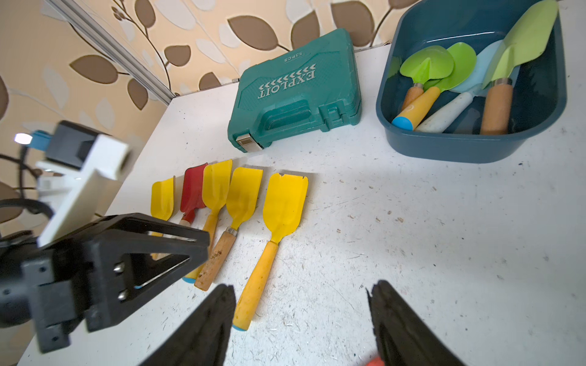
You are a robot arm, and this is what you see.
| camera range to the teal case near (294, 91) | 0.35 metres |
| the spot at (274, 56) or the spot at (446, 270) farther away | the spot at (274, 56) |
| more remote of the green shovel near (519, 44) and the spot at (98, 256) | the green shovel near (519, 44) |
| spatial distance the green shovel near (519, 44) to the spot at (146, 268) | 0.44 metres |
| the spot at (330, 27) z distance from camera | 0.42 metres |
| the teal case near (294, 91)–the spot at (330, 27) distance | 0.18 metres |
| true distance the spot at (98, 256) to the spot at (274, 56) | 0.50 metres |
